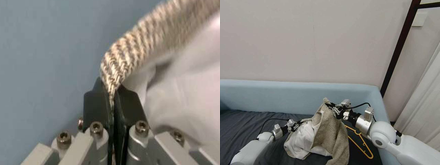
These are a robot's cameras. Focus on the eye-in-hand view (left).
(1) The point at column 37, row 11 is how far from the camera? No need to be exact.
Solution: ~346 mm
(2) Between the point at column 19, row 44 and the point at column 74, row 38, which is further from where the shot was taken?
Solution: the point at column 74, row 38
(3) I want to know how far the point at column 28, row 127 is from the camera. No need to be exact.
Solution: ~372 mm
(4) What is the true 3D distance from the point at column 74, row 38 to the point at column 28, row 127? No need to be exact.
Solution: ~203 mm
